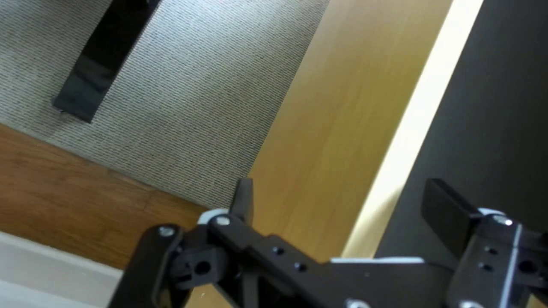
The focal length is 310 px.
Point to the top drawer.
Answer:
[338,128]

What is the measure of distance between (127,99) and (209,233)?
0.741 m

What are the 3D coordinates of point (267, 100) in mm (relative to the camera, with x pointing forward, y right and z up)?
(862, -24, 150)

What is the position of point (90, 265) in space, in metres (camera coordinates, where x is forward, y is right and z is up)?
(0.730, -0.432, -0.258)

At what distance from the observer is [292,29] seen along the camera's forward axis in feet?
2.871

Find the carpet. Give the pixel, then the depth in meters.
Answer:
(192, 94), 0.802 meters

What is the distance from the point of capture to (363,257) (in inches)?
6.10

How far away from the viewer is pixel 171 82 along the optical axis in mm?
784

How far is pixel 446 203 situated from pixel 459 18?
10.1 cm

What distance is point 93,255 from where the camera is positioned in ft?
2.452

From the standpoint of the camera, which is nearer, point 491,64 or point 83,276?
point 491,64

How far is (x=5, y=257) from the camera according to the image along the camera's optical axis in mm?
625

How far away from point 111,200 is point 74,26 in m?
0.407

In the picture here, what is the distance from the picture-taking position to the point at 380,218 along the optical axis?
158 millimetres

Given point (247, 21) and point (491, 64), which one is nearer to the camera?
point (491, 64)

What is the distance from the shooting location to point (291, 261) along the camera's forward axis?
0.087m

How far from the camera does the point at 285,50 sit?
871 mm

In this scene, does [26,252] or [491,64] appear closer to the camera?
[491,64]

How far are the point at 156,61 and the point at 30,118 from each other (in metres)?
0.301
